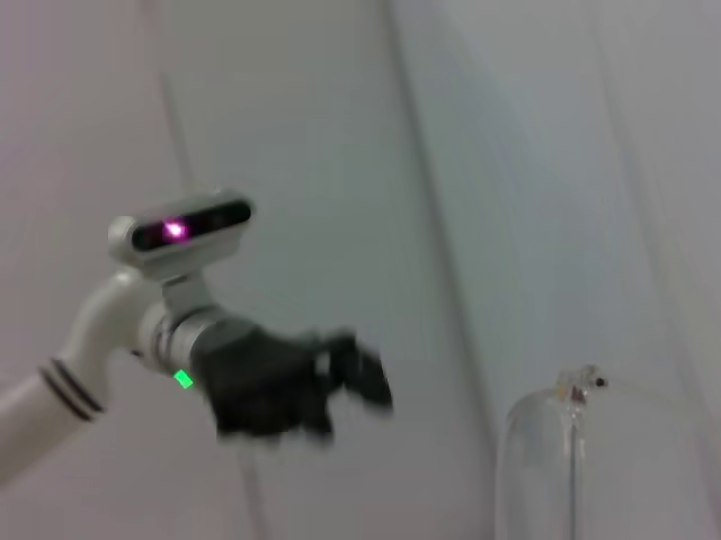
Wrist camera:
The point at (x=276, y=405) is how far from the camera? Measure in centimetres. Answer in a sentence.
The distance between the lens and the point at (x=276, y=405) is 47.1 centimetres.
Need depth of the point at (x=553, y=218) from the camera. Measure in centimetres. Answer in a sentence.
The z-distance from the camera to the point at (x=553, y=218) is 79.2 centimetres.
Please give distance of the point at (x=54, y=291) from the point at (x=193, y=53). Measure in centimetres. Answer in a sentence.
The real-world distance between the point at (x=54, y=291) and the point at (x=193, y=53) is approximately 37.3 centimetres.
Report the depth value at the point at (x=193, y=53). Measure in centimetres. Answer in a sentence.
From where the picture was taken, the point at (x=193, y=53) is about 94.7 centimetres away.
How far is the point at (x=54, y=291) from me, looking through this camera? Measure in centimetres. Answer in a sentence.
Along the camera's viewing axis, the point at (x=54, y=291) is 82.2 centimetres out.
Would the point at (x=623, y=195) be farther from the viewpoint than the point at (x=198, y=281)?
Yes
